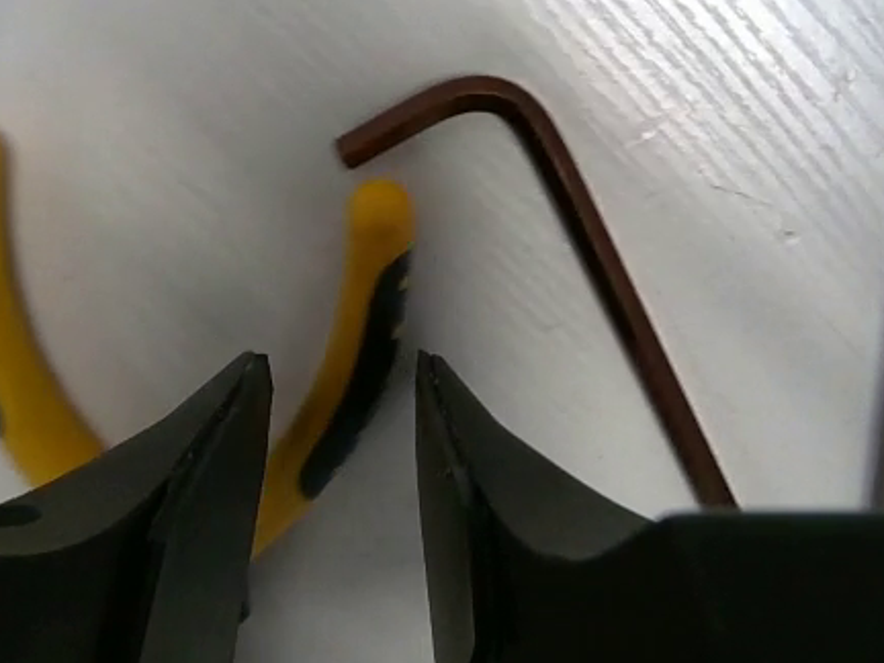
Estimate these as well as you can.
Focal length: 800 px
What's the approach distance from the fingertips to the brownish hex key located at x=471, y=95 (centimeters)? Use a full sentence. The gripper's remaining advance to be level with the brownish hex key located at x=471, y=95 is 2.8 centimeters.
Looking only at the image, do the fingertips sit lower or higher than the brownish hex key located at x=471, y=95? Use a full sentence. The fingertips are lower in the image.
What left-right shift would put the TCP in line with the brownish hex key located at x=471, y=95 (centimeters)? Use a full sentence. Lining my fingers up with the brownish hex key located at x=471, y=95 takes a sideways move of 2.2 centimeters right.
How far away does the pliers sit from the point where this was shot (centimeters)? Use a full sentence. The camera depth at the pliers is 15.4 centimeters.
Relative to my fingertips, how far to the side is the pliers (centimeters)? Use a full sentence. Seen from the wrist camera, the pliers are offset from the fingertips by 5.6 centimeters left.
